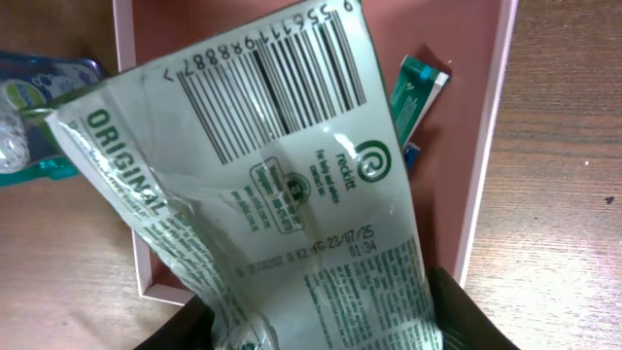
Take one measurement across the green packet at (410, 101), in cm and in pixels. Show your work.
Physical size ≈ 2.7 cm
Opposite edges: (393, 91), (425, 111)
Size in pixels = √((425 − 393)² + (111 − 91)²) = 38 px
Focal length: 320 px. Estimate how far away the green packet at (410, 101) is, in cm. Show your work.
Depth = focal length × physical size / size in pixels = 320 × 2.7 / 38 = 22.7 cm
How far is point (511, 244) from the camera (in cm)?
24.0
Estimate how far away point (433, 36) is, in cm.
22.0
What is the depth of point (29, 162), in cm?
20.4
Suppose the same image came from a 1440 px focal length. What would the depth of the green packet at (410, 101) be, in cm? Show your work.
Depth = focal length × physical size / size in pixels = 1440 × 2.7 / 38 = 102.3 cm
